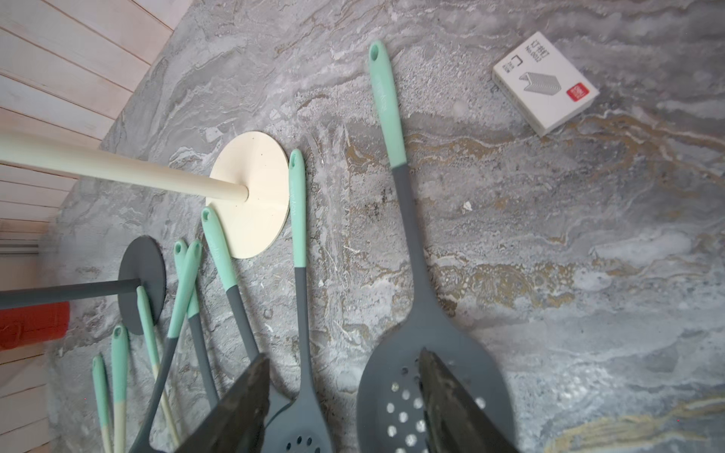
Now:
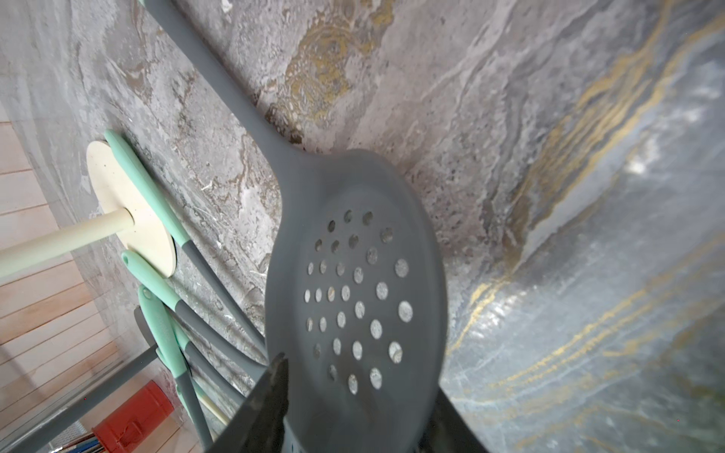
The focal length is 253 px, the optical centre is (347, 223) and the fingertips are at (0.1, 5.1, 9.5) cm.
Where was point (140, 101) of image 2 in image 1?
[346, 166]
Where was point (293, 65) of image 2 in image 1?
[486, 267]
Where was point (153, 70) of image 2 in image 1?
[379, 168]
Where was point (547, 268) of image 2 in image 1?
out of view
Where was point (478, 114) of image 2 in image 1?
[573, 380]
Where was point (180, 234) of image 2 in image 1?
[302, 257]
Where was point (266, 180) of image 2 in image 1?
[409, 290]
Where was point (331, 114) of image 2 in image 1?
[490, 306]
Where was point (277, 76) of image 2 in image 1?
[471, 260]
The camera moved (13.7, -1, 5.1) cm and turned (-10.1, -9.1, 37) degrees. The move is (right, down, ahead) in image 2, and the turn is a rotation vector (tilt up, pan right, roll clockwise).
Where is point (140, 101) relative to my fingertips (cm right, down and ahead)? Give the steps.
Same point in image 1: (346, 166)
Lens distortion: small
Corrected for the turn = (346, 166) rotated by (10.1, 9.1, -37) degrees = (334, 120)
Parallax in x = 334 − 140 = 194 px
Pixels from centre = 334 − 347 = -13 px
Depth = (focal length × move right − pixels from centre × move ahead) / parallax = (253 × 13.7 − (-13) × 5.1) / 194 = (3466.1 − (-66.3)) / 194 = 3532.4 / 194 = 18.2 cm
Right of the camera ≈ -14.9 cm
Down from the camera ≈ -8.2 cm
From the fingertips = (right, down, depth) − fingertips = (-14.9, -8.2, 18.2) − (0.1, 5.1, 9.5) = (-15.0, -13.3, 8.7) cm
Between the fingers? no
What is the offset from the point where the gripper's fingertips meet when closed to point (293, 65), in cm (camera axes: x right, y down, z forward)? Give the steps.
Same point in image 1: (486, 267)
Lens distortion: small
Corrected for the turn = (486, 267) rotated by (10.1, 9.1, -37) degrees = (528, 110)
Parallax in x = 528 − 293 = 235 px
Pixels from centre = 528 − 347 = 181 px
Depth = (focal length × move right − pixels from centre × move ahead) / parallax = (253 × 13.7 − 181 × 5.1) / 235 = (3466.1 − 923.1) / 235 = 2543 / 235 = 10.8 cm
Right of the camera ≈ -2.3 cm
Down from the camera ≈ -6.2 cm
From the fingertips = (right, down, depth) − fingertips = (-2.3, -6.2, 10.8) − (0.1, 5.1, 9.5) = (-2.4, -11.3, 1.3) cm
Between the fingers? no
